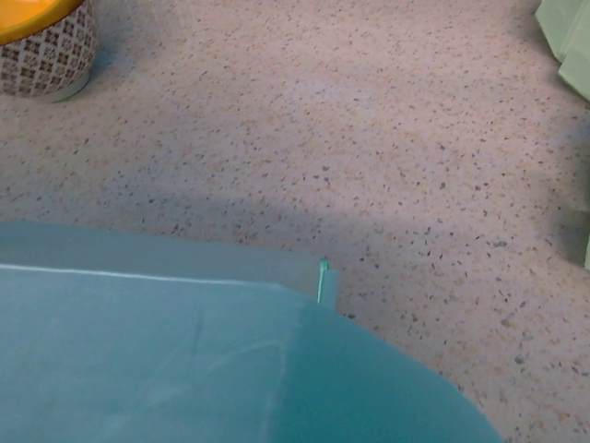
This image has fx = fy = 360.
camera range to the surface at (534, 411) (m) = 0.15
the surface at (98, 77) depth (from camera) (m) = 0.29
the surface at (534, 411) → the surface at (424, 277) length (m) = 0.07
